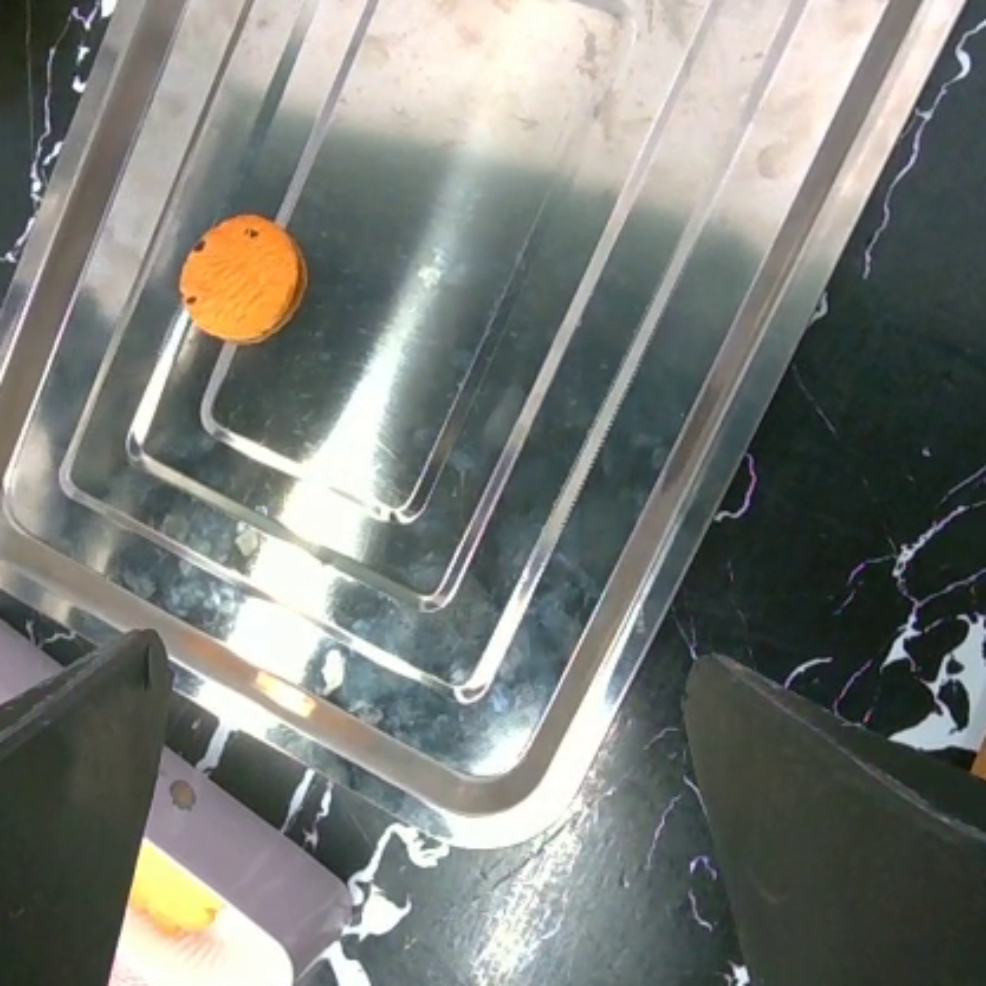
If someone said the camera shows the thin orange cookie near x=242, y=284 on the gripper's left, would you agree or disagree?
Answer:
agree
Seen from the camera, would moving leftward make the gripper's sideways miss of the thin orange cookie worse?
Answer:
no
